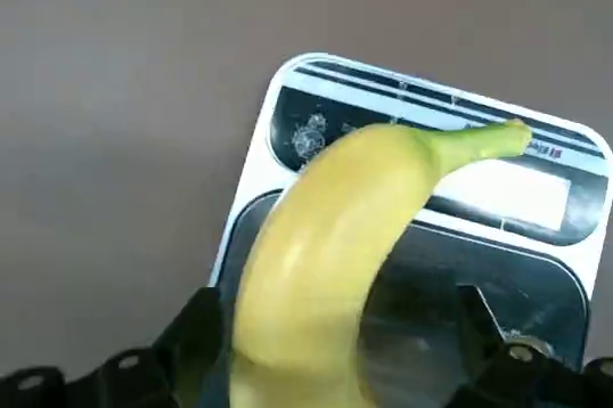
Tell me the distance from the camera to the scale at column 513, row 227. Give it in cm. Round it. 18 cm.
For a student exercise: find the displacement, in the gripper frame, from the fingertips to the banana. Give it in cm. Round it. 0 cm to the left / 3 cm up / 3 cm back.
Would lining up on the scale mean heading right? Yes.
The scale - up or down from the gripper axis in the wrist image? Up.
